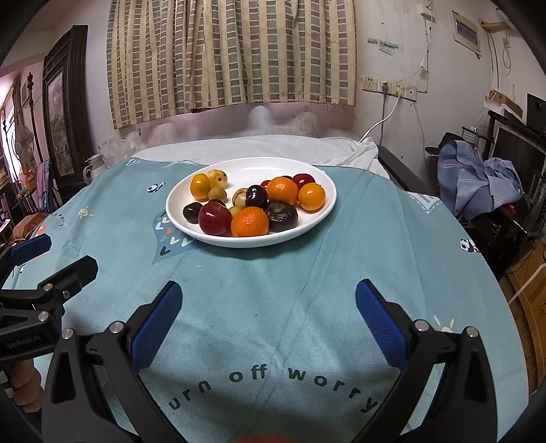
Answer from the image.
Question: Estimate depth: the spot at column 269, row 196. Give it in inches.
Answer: Its depth is about 11 inches.

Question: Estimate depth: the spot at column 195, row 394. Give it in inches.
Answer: Its depth is about 4 inches.

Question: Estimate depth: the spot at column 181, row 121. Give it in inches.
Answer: Its depth is about 42 inches.

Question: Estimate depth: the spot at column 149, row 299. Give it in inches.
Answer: Its depth is about 7 inches.

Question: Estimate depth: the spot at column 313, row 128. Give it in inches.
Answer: Its depth is about 41 inches.

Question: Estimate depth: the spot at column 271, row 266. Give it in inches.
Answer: Its depth is about 9 inches.

